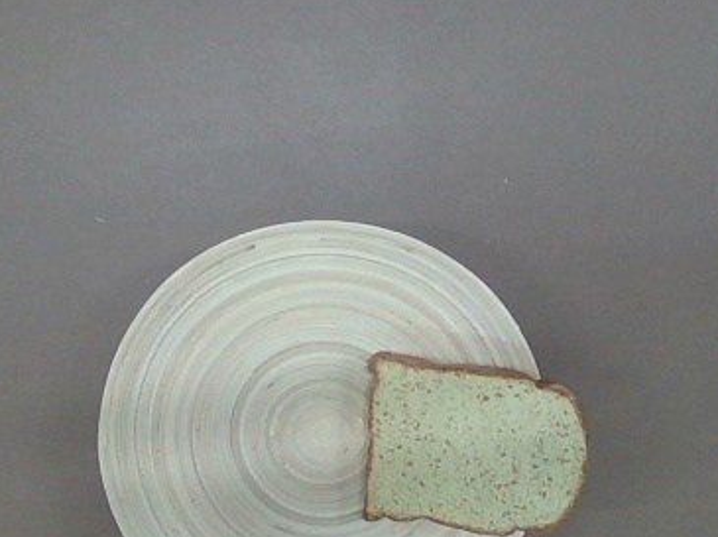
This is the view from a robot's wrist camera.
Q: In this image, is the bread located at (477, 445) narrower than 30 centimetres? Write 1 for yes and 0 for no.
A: 1
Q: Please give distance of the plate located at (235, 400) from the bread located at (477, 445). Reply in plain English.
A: The estimated distance from the bread located at (477, 445) to the plate located at (235, 400) is 16.7 centimetres.
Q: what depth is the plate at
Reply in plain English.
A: In this image, the depth of the plate is roughly 53.2 centimetres.
